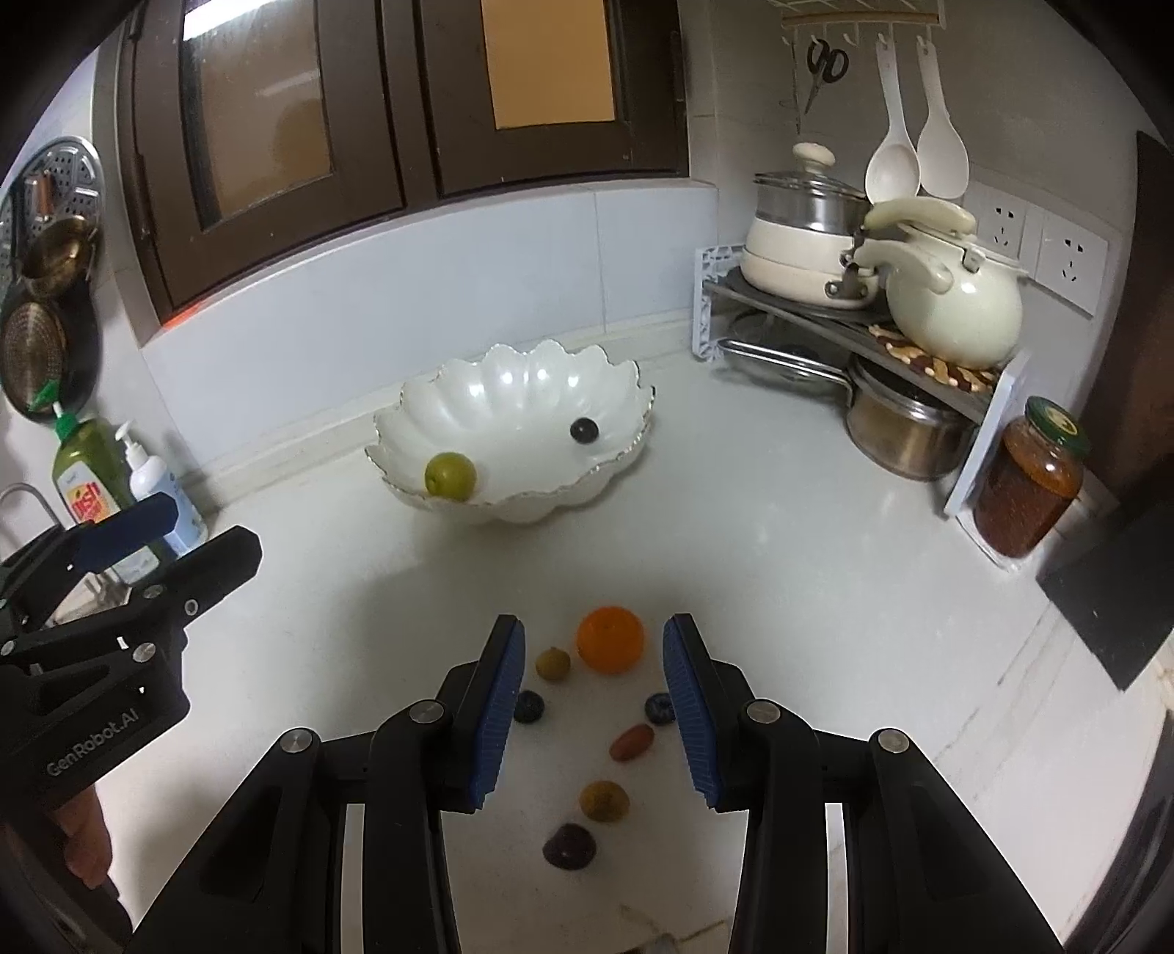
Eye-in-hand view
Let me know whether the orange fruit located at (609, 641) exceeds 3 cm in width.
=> yes
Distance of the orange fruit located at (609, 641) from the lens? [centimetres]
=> Around 27.7 cm.
